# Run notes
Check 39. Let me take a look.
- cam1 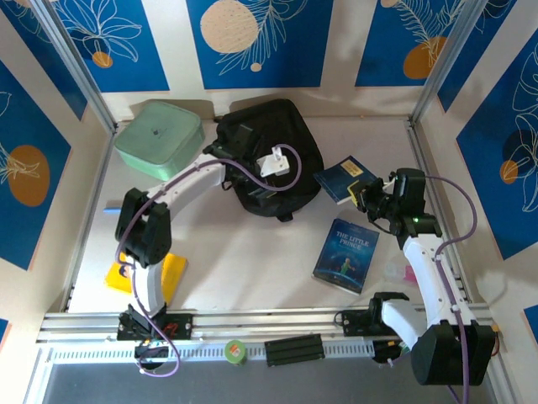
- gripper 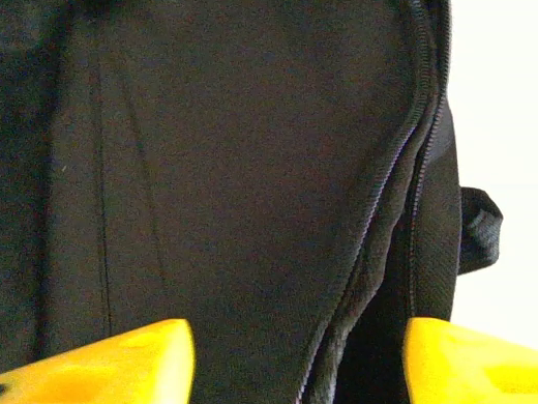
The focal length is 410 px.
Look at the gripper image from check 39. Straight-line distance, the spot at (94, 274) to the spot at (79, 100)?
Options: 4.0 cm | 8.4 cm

8.4 cm

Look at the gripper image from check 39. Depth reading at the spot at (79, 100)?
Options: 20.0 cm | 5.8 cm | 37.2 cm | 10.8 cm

20.0 cm

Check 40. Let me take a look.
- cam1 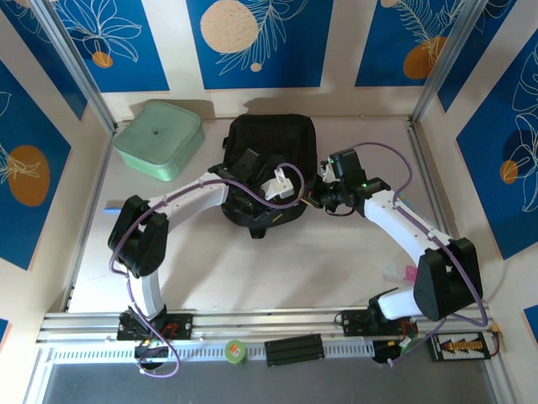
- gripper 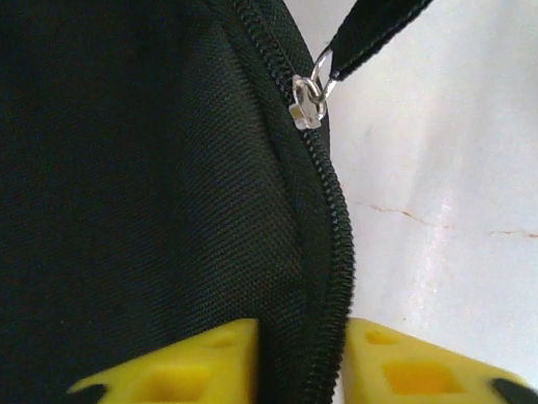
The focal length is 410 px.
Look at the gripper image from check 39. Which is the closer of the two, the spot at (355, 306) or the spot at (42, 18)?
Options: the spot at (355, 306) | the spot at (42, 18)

the spot at (355, 306)

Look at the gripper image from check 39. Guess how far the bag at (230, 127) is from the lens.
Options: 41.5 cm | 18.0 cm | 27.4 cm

18.0 cm

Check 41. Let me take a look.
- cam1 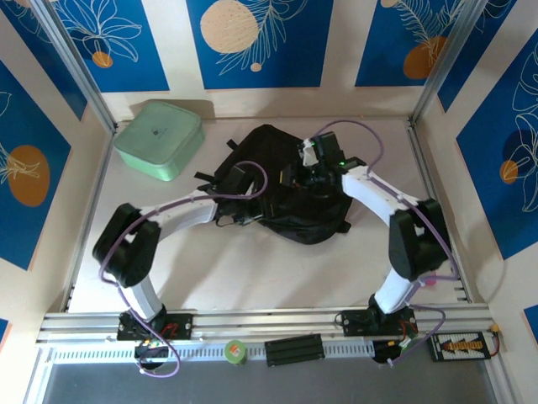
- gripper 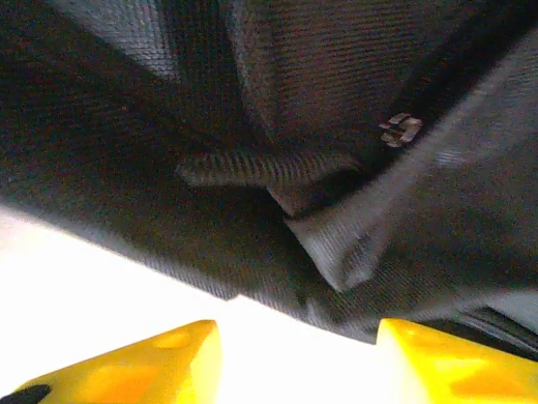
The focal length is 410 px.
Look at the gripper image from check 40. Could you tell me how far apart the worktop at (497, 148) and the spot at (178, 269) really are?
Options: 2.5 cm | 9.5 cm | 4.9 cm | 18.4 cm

18.4 cm

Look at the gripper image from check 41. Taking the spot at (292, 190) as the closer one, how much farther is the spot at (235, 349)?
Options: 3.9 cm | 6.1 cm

6.1 cm

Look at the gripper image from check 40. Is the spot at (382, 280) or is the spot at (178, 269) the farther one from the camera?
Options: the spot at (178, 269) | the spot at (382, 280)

the spot at (382, 280)

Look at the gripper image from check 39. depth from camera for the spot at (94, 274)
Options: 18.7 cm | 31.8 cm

18.7 cm

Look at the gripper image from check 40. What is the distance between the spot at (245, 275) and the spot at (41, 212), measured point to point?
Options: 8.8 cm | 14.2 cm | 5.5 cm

8.8 cm

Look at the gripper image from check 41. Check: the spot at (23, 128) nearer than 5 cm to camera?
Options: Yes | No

No

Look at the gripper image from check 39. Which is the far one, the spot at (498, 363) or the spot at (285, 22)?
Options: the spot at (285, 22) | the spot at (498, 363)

the spot at (285, 22)

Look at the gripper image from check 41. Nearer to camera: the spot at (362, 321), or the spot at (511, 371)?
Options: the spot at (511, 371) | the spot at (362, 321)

the spot at (511, 371)

